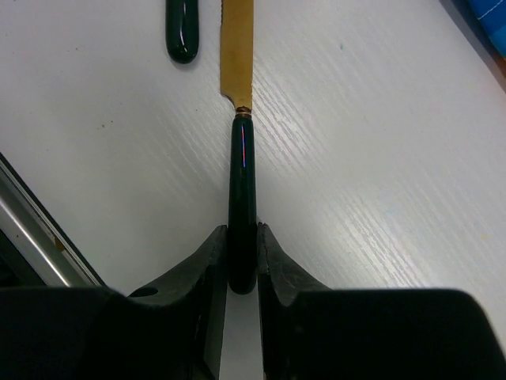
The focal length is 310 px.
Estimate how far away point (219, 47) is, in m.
0.15
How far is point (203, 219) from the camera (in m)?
0.15
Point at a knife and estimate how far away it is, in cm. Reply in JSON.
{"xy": [236, 49], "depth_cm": 14.5}
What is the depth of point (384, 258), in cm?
15.2
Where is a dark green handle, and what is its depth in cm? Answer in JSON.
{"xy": [182, 19], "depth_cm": 13.9}
